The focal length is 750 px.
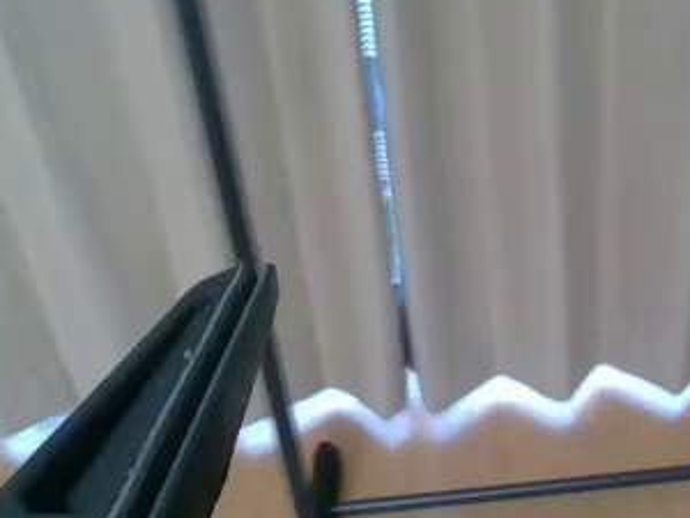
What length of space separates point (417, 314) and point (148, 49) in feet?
1.478

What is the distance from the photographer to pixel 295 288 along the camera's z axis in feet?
3.530

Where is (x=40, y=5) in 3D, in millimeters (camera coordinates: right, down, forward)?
(-313, -265, 888)

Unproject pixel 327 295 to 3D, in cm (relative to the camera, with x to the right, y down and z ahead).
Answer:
(-2.1, 5.2, 107.3)

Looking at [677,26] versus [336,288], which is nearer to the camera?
[677,26]

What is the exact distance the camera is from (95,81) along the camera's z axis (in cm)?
93.9

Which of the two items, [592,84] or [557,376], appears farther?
[557,376]

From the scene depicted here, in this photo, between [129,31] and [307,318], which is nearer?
[129,31]

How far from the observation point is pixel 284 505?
1.001 meters

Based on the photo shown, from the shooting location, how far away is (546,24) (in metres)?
0.801

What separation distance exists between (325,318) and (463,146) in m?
0.334

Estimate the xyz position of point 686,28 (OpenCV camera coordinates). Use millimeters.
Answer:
(374, -256, 790)

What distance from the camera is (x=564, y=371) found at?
1.043m

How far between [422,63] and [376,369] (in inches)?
17.29

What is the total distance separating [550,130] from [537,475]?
465 mm

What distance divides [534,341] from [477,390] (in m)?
0.129

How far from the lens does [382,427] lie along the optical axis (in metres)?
1.110

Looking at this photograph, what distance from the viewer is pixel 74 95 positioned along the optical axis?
939 millimetres

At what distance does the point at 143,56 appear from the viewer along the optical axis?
0.900m

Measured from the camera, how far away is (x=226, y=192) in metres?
0.654

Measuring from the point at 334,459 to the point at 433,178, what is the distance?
41.5 centimetres
